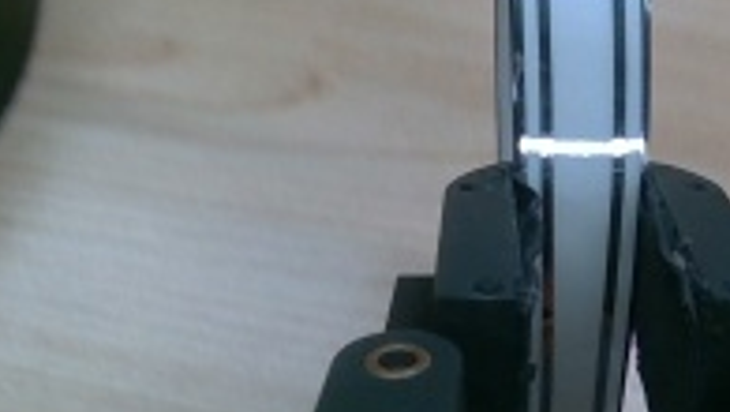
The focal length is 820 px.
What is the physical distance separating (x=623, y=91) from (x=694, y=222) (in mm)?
18

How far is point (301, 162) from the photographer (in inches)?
7.31

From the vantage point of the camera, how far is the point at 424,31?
0.20 metres

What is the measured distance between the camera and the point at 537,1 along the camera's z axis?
9.2 centimetres

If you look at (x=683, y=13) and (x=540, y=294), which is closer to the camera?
(x=540, y=294)

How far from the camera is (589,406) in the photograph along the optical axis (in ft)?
0.34

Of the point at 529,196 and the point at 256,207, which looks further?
the point at 256,207

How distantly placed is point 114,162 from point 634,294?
0.12 metres

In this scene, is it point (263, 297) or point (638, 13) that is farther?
point (263, 297)

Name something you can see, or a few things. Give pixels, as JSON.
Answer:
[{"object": "band", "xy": [570, 192]}]

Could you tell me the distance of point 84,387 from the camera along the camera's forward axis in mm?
167

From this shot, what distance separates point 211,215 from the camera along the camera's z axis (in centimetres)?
18.0

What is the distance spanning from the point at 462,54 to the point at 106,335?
0.329 feet

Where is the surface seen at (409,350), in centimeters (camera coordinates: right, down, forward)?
(0.4, 1.3, 7.3)

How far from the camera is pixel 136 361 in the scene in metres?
0.17

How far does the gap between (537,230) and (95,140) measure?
120 millimetres

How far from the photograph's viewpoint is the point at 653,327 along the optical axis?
8.8 cm

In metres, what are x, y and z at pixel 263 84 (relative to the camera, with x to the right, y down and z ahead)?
(-0.022, -0.028, 0.192)
